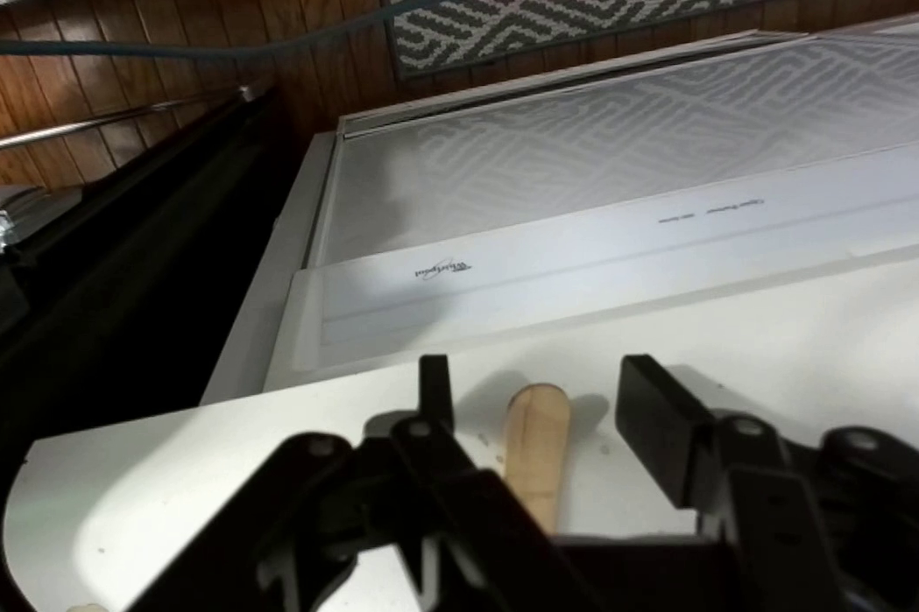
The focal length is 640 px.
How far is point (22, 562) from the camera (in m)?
0.176
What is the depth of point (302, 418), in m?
0.182
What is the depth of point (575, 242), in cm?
32.4
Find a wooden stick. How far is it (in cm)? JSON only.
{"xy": [536, 430], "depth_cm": 17.3}
